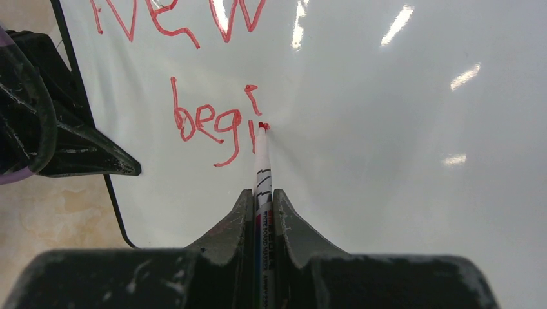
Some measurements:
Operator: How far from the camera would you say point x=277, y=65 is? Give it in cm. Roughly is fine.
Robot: 16 centimetres.
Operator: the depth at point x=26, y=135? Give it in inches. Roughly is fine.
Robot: 8 inches.
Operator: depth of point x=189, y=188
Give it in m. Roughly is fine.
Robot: 0.23 metres.
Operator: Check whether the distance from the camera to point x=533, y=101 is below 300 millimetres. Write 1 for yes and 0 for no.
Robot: 1
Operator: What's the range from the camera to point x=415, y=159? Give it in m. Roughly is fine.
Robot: 0.17 metres.
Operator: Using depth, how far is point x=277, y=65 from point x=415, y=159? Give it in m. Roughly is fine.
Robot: 0.10 metres.
